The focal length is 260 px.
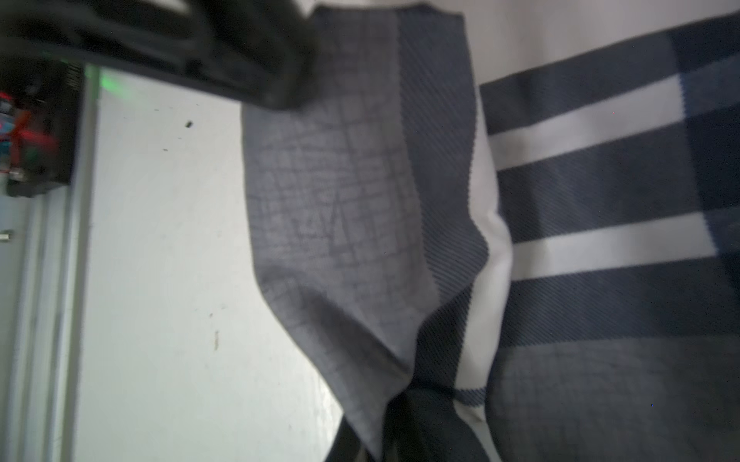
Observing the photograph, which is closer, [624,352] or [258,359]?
[624,352]

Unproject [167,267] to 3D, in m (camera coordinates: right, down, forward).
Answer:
(-0.131, 0.022, 0.168)

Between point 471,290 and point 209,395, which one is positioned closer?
point 471,290

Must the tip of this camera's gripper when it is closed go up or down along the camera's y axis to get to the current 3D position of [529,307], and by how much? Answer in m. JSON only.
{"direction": "up", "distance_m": 0.024}

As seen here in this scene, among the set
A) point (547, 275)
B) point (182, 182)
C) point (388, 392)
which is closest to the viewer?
point (388, 392)

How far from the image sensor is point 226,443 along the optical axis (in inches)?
5.42

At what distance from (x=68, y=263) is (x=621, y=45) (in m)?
0.362

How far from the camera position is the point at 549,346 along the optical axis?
96 millimetres

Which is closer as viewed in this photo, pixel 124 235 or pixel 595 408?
pixel 595 408

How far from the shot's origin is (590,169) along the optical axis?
0.326 feet

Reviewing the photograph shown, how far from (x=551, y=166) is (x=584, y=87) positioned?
3.3 cm

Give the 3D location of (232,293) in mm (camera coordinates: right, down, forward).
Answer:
(-78, 34, 149)

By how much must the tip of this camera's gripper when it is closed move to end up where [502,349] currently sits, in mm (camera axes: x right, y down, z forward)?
(50, -8, 4)

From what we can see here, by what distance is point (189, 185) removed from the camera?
6.74 inches

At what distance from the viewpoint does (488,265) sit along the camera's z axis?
0.095m

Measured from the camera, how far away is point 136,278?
0.578 ft

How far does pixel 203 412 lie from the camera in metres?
0.145

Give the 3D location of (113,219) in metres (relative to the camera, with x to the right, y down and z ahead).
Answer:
(-0.190, -0.008, 0.192)

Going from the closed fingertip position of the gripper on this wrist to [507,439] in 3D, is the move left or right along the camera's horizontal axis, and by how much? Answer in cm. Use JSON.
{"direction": "right", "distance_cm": 5.0}

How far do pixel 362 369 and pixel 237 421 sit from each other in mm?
107

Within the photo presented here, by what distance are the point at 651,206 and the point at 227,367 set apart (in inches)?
7.98

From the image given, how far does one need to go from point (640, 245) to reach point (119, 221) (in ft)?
0.974

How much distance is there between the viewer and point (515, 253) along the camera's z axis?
0.100 m

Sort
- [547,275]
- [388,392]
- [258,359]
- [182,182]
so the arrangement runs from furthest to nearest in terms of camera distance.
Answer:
[182,182]
[258,359]
[547,275]
[388,392]

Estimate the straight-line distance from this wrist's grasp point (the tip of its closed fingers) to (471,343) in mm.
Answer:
39

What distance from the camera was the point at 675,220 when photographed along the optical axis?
0.091 m
